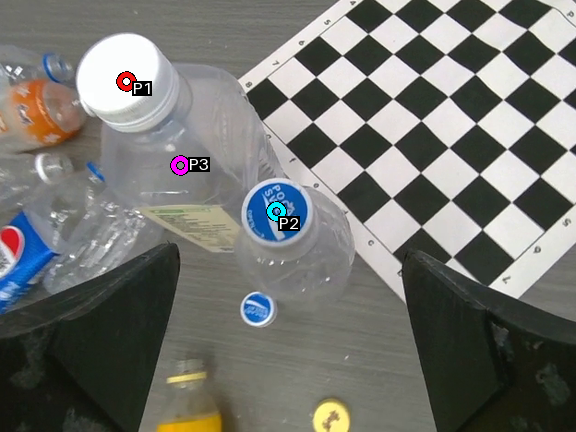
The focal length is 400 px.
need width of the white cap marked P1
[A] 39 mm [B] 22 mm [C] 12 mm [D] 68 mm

[A] 39 mm

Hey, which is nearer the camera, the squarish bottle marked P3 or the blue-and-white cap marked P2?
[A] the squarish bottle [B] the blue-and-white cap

[B] the blue-and-white cap

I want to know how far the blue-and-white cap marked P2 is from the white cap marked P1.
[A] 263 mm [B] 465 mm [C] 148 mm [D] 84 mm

[D] 84 mm

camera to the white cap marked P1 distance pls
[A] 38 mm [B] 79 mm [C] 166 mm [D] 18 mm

[C] 166 mm

